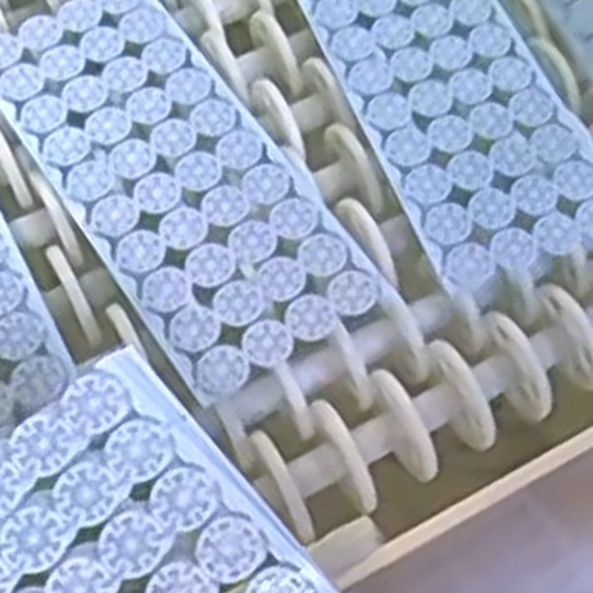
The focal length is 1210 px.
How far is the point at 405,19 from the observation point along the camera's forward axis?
1.649 ft

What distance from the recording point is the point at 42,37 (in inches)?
19.88

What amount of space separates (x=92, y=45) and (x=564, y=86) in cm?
19.5

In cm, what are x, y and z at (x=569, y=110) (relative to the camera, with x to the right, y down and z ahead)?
(10.9, -7.4, 47.4)

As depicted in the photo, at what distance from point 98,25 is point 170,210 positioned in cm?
10.1

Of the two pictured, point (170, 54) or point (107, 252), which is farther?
point (170, 54)

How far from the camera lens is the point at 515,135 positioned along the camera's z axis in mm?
469

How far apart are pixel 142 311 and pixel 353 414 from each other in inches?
3.34

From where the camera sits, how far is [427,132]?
472 millimetres

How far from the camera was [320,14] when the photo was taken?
50.5 centimetres

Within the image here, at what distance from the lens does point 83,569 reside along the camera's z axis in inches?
13.33

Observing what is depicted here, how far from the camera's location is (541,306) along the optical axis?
17.61 inches

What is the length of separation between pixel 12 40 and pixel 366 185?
15.9cm

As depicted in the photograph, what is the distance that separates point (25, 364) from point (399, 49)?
0.643ft

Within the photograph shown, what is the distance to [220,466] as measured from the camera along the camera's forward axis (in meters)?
0.352

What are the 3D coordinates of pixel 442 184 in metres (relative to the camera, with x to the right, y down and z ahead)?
(0.056, -0.043, 0.458)

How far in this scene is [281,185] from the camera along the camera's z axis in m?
0.460

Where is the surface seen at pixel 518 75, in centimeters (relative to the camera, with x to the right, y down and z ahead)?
(9.1, -9.1, 48.6)

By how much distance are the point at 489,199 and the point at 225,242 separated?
0.330 ft
